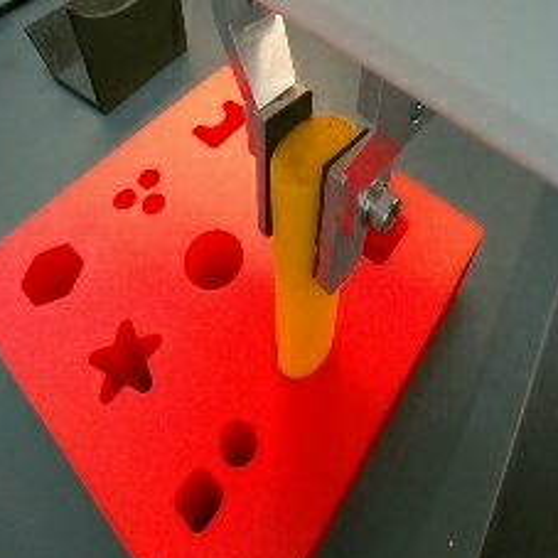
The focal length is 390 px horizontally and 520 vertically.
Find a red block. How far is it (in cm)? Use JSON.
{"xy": [156, 374], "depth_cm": 19.6}
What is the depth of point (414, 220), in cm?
24.4
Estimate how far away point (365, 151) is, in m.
0.11
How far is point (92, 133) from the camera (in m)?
0.36
